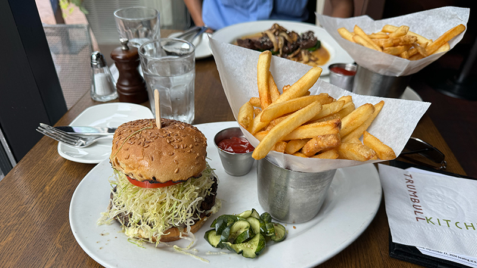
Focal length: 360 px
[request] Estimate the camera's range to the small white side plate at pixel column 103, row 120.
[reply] ~529 mm
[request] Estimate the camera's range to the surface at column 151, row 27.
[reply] ~643 mm
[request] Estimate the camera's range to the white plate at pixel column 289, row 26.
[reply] ~861 mm
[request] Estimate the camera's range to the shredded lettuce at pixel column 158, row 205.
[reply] ~373 mm
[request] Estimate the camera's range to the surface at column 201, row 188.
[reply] ~386 mm
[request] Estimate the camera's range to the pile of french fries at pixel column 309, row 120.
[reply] ~350 mm
